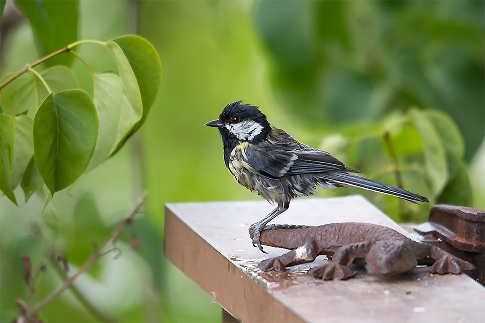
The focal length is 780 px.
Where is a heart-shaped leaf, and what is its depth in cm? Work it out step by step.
Location: (141, 73)
Edges: (137, 36), (137, 130)
Size in pixels = 130 - 36 = 94 px
Actual size ≈ 5.6 cm
Depth = focal length · actual size / size in pixels = 780 · 5.6 / 94 = 46.5 cm
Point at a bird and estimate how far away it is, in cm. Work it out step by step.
Location: (282, 162)
Edges: (205, 124), (426, 201)
Size in pixels = √((426 - 205)² + (201 - 124)²) = 234 px
Actual size ≈ 13.8 cm
Depth = focal length · actual size / size in pixels = 780 · 13.8 / 234 = 46.0 cm
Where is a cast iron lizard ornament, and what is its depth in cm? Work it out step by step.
Location: (355, 247)
Edges: (252, 234), (473, 267)
Size in pixels = √((473 - 252)² + (267 - 234)²) = 223 px
Actual size ≈ 12.1 cm
Depth = focal length · actual size / size in pixels = 780 · 12.1 / 223 = 42.3 cm
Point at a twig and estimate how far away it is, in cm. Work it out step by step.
Location: (91, 258)
Edges: (28, 315), (146, 192)
Size in pixels = √((146 - 28)² + (315 - 192)²) = 170 px
Actual size ≈ 12.6 cm
Depth = focal length · actual size / size in pixels = 780 · 12.6 / 170 = 57.8 cm
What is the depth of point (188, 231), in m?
0.501
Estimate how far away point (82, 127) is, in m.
0.444
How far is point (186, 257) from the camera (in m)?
0.506
